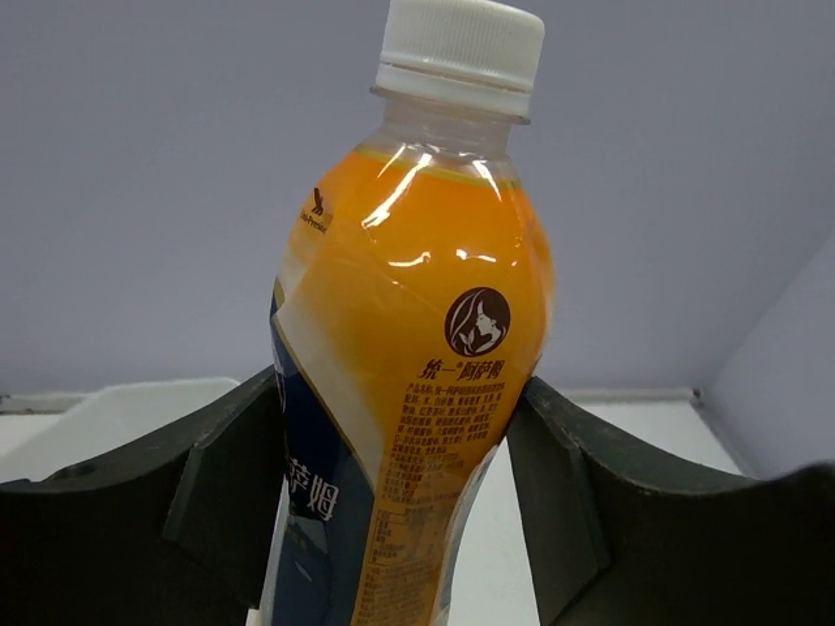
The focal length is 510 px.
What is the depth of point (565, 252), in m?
0.691
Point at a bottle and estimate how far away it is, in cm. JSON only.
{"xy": [410, 313], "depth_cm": 9.2}
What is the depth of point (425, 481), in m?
0.109
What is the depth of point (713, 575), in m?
0.051
